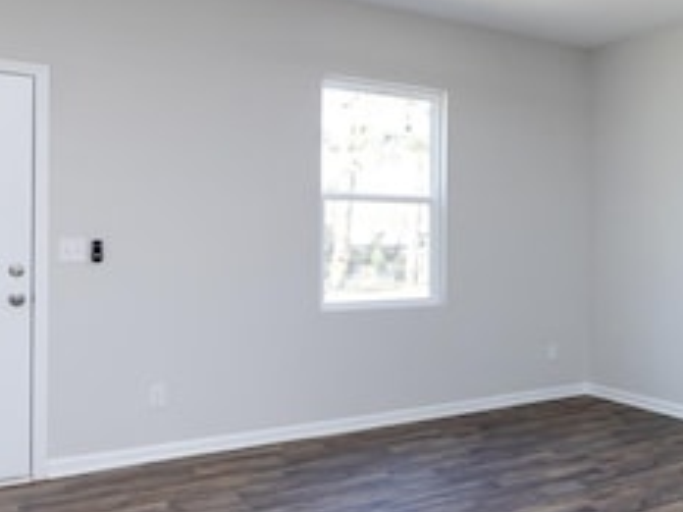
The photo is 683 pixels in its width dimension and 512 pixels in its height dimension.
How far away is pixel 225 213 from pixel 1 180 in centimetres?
108

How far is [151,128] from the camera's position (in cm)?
476

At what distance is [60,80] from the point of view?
459cm

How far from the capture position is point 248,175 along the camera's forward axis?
4.96m

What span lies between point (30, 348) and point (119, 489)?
2.85ft

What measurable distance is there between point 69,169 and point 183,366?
48.2 inches

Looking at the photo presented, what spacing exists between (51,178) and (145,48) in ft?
2.83

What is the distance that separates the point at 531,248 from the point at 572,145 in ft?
2.97

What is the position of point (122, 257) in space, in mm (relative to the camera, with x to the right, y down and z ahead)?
(-1102, -6, 4727)

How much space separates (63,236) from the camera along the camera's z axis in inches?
181

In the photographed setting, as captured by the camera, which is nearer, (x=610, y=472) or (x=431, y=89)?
(x=610, y=472)

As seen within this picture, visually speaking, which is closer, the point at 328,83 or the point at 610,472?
the point at 610,472

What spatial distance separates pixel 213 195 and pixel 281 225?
42 centimetres

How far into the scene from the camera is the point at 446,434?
495 centimetres

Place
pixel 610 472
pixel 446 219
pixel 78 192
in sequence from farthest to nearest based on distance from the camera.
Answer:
1. pixel 446 219
2. pixel 78 192
3. pixel 610 472

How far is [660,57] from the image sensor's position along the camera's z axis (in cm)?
516

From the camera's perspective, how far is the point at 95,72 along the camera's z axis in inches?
183

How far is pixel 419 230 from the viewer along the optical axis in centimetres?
550

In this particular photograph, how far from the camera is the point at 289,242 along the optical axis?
505cm

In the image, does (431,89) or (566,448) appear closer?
(566,448)

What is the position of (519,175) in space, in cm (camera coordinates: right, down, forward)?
(135, -61, 566)

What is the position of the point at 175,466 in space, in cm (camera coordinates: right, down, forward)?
(-81, 112, 464)

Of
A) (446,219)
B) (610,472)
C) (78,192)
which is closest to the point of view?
(610,472)
